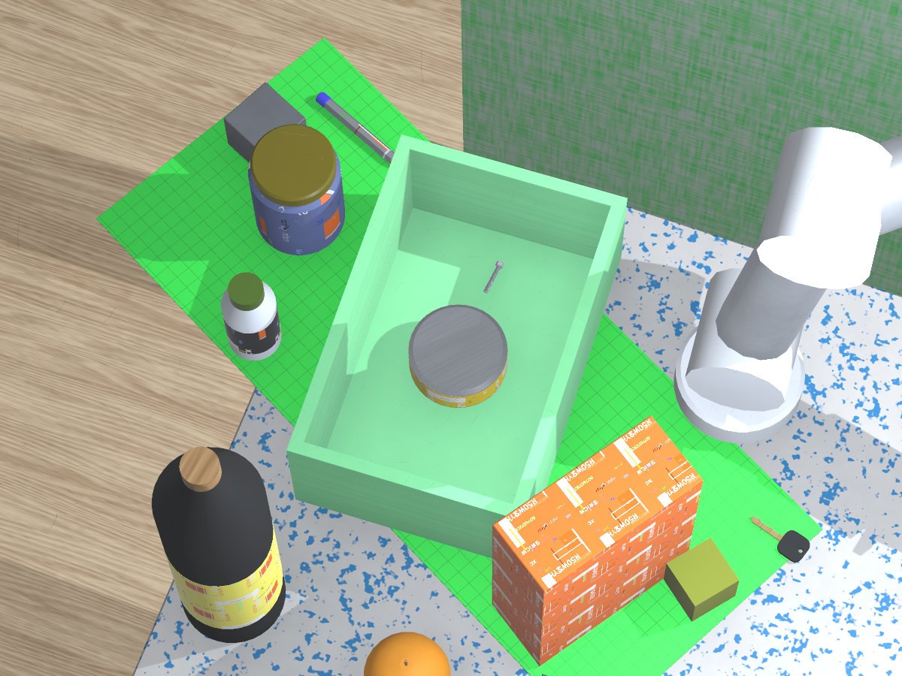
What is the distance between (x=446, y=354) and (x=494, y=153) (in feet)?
2.48

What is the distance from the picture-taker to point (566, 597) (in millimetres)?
2266

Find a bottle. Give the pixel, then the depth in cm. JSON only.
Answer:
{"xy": [220, 543], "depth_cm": 219.0}

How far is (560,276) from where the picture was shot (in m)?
2.53

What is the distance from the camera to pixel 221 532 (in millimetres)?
2183

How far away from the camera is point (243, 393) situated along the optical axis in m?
3.46

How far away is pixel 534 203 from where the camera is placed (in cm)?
247.0

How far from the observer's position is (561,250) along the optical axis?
2.54 meters

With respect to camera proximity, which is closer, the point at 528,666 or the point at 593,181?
the point at 528,666

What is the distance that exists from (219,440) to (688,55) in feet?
2.90

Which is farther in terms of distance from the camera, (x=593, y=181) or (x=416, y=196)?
(x=593, y=181)

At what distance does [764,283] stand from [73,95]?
5.193ft

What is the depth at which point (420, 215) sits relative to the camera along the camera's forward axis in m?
2.55

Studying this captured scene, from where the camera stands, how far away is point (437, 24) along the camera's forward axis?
11.963ft

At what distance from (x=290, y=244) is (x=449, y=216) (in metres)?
0.14

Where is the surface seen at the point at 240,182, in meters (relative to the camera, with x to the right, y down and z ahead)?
(-0.187, -0.139, 2.572)

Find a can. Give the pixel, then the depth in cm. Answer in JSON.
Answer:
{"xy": [458, 356], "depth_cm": 246.4}

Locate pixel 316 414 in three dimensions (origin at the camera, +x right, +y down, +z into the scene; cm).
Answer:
(-11.0, 6.3, 237.2)

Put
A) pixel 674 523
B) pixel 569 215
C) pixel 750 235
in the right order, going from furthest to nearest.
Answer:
pixel 750 235
pixel 569 215
pixel 674 523
